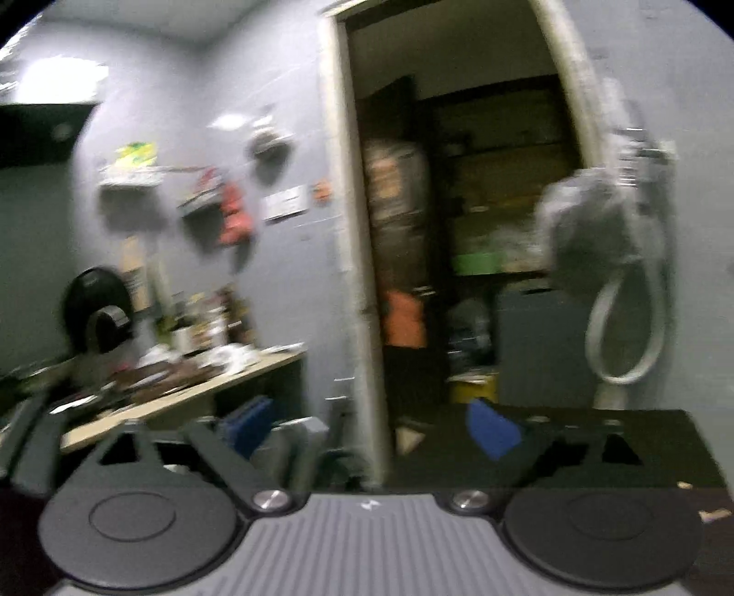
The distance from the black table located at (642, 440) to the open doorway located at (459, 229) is 72.6 inches.
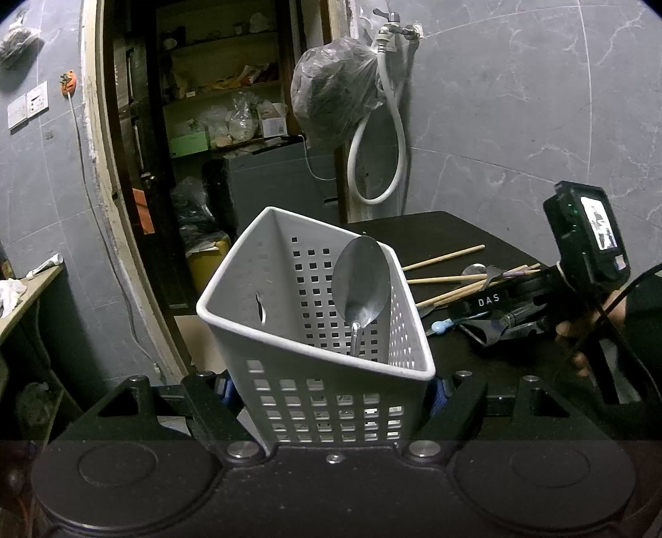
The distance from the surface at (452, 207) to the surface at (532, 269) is 11.9 inches.
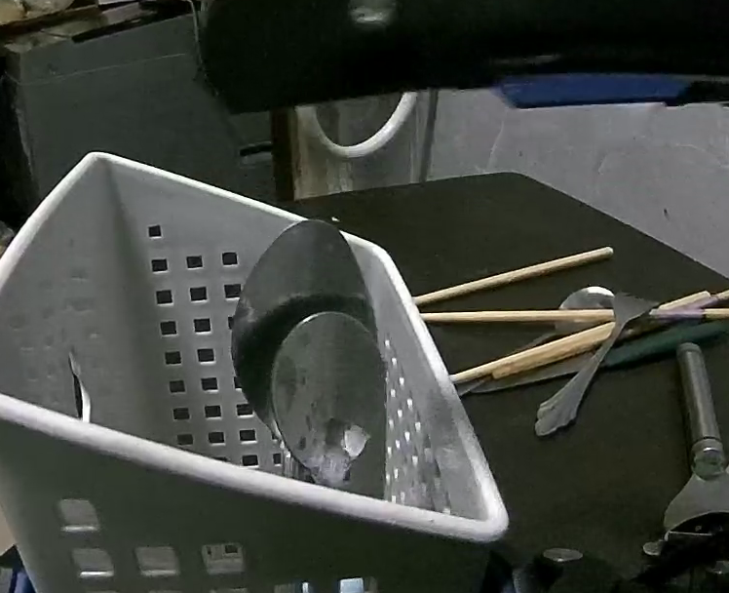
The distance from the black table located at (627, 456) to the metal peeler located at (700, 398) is 2.4 inches.
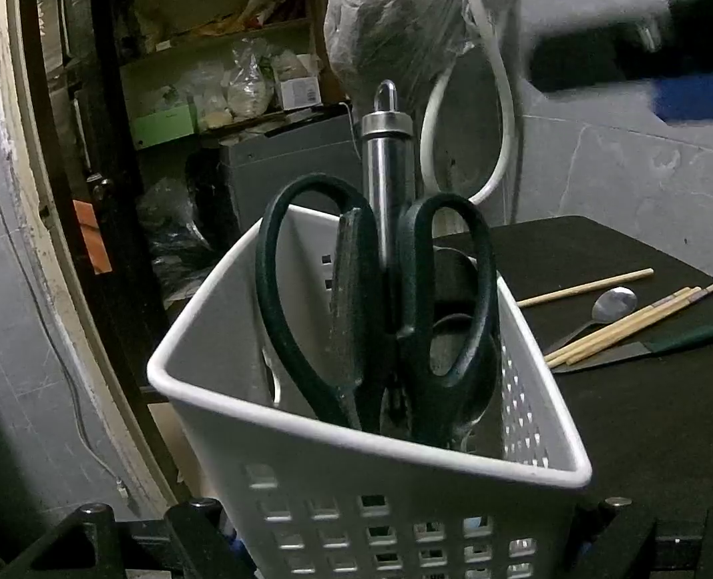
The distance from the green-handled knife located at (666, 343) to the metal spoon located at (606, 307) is 2.7 inches.
